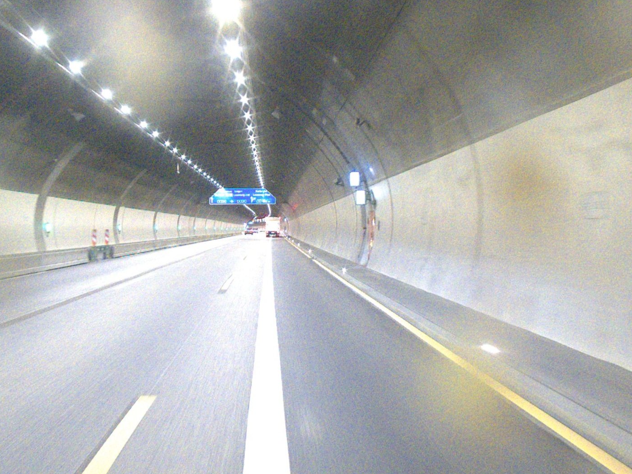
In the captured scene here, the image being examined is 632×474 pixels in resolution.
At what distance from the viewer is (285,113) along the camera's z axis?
34685 mm

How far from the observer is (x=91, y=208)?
168 feet

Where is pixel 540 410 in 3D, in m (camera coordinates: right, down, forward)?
(1.96, 1.44, 6.48)

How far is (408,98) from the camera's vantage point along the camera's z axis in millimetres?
17041

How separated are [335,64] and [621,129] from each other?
12855mm

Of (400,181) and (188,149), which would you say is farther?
(188,149)

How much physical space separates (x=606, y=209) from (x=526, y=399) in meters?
3.20

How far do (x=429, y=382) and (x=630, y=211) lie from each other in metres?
3.07

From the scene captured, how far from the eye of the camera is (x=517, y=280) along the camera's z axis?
11773 millimetres

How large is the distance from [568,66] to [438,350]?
3828 millimetres

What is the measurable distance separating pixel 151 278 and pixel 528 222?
12.9m

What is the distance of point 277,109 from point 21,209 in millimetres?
14235

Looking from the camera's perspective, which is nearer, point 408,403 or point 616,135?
point 408,403

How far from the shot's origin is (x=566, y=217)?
10187mm

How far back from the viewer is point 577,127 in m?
9.58

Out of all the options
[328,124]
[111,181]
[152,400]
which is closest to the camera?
[152,400]

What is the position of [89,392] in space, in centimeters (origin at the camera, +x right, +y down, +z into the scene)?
(-211, 138, 672)

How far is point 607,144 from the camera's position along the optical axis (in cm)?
889

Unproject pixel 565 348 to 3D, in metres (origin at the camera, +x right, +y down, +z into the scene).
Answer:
(3.03, 1.29, 9.02)

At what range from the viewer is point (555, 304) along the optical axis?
398 inches

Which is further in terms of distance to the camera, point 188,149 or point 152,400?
point 188,149

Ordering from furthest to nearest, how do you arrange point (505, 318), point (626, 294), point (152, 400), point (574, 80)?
point (505, 318) > point (574, 80) > point (626, 294) > point (152, 400)

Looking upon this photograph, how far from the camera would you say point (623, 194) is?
8.58 meters
